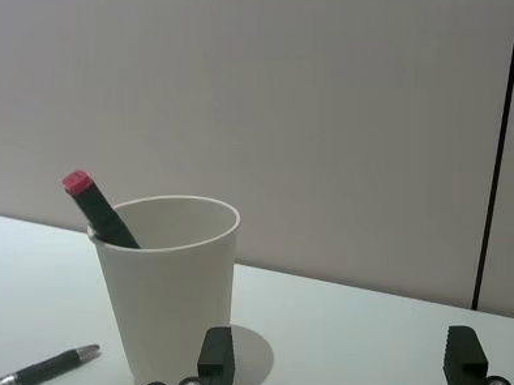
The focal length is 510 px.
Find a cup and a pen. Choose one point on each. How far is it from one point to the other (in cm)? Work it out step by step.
Cup: pixel (170, 286), depth ~ 28.1 cm
Pen: pixel (28, 377), depth ~ 33.6 cm
Offset in the image plane ~ 12.8 cm
Depth offset = 33.6 - 28.1 = 5.5 cm
Distance = sqrt(offset in the image plane**2 + depth offset**2) = sqrt(12.8**2 + 5.5**2) = 13.9 cm
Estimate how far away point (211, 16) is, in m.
0.424
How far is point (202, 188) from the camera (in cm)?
49.6
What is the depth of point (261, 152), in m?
0.458
